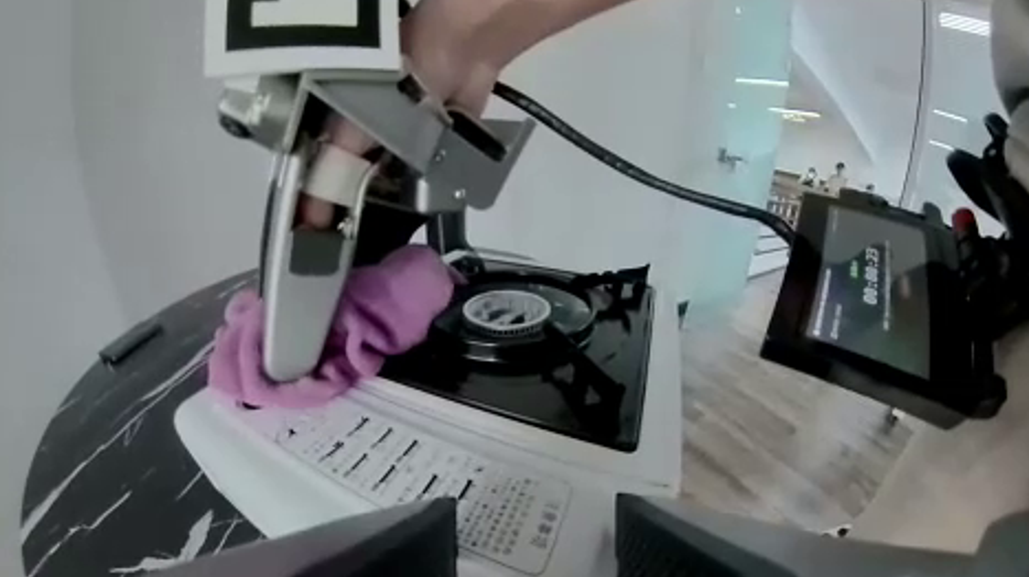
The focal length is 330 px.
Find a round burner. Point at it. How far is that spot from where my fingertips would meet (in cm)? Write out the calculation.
Where the fingertips would meet: at (558, 489), depth ≈ 11.0 cm
Round burner: at (496, 311), depth ≈ 26.5 cm
Forward = object depth - fingertip depth = 26.5 - 11.0 = 15.5 cm
Right of the fingertips ≈ -3.9 cm
Down from the fingertips ≈ -7.4 cm
Straight-line distance = √(forward² + right² + down²) = √(15.5² + (-3.9)² + (-7.4)²) = 17.6 cm
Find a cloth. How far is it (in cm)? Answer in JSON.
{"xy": [388, 307], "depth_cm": 16.4}
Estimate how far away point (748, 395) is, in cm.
154.3
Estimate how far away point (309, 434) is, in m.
0.13
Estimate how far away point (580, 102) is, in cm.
104.5
